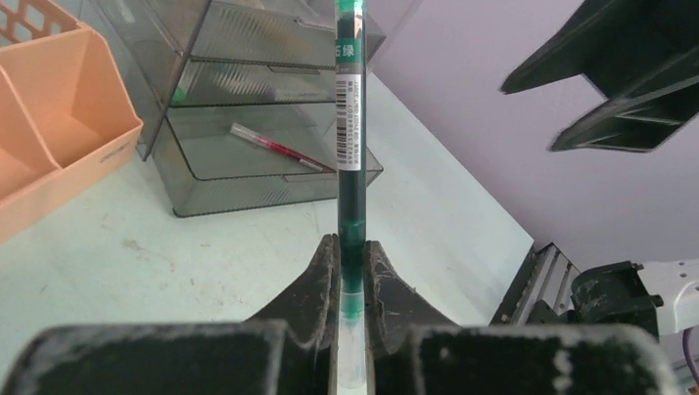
Q1. distance from the spot at (x=70, y=109) to the spot at (x=41, y=285)? (in cm) Tell me briefly.
A1. approx 16.0 centimeters

Q2. What's the spatial distance between the spot at (x=472, y=201) and the spot at (x=325, y=60)? (in cm) Tell me briefly.
A2. 38.5 centimeters

Q3. Is the spot at (x=325, y=60) nearer the camera than the spot at (x=66, y=236), or is it the reverse? Tell me briefly.
A3. Closer: the spot at (x=66, y=236)

Q4. With the spot at (x=70, y=109) as zero, what's the depth of the spot at (x=472, y=201)? (in cm) Tell me briefly.
A4. Around 35.1 centimeters deeper.

Q5. Find the distance between the spot at (x=661, y=88) and the camera. (in cm) Tell me briefly.
A5. Approximately 20.7 centimeters.

Q6. Is the distance from the camera to the spot at (x=599, y=137) greater than the distance to the spot at (x=41, y=285)? True or false?
A6. False

Q7. What is the distance between the spot at (x=599, y=137) and the spot at (x=66, y=236), measured point to point? (in cm) Tell me briefly.
A7. It's about 35.0 centimeters.

